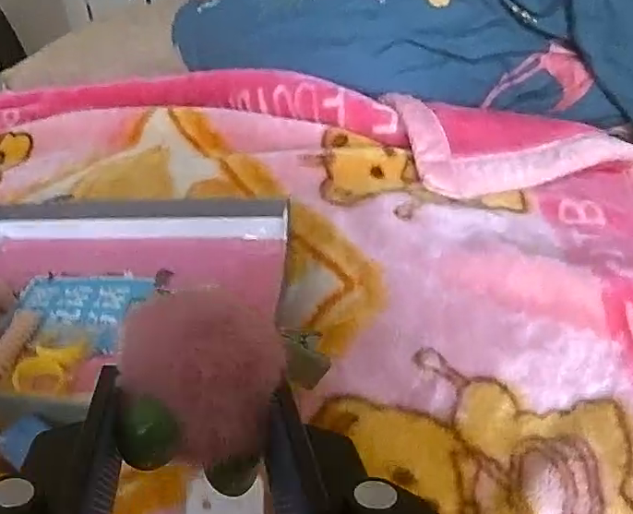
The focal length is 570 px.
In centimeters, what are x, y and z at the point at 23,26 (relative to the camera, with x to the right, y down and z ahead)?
(-159.4, -131.9, 268.4)

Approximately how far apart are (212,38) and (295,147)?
0.971 ft

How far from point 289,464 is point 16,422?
294 mm

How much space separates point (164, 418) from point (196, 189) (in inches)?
19.14

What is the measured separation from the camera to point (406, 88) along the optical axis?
2.044ft

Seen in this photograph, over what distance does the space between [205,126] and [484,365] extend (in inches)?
17.08

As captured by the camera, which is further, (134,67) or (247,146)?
(134,67)

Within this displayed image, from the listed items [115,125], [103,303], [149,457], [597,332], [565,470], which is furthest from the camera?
[115,125]

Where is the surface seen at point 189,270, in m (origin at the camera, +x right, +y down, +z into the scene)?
(-0.103, 0.011, 0.456)

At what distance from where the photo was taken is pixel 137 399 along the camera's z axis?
0.330 feet

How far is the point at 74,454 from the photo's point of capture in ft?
0.26

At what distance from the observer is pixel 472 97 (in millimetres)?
654

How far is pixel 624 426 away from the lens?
0.30m

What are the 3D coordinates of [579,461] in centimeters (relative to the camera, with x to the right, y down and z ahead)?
(15.5, 11.4, 28.4)

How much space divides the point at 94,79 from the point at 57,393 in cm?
82.6

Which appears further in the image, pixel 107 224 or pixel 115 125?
pixel 115 125

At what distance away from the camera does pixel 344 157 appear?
1.861ft

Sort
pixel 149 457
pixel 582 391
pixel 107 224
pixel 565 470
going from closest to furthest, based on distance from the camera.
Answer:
pixel 149 457 → pixel 565 470 → pixel 582 391 → pixel 107 224

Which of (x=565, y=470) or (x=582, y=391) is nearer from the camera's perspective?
(x=565, y=470)

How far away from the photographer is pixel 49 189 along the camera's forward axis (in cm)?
58.4

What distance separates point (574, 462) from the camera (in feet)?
0.93

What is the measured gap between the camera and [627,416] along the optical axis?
0.31 meters

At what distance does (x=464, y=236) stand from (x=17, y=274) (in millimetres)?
391
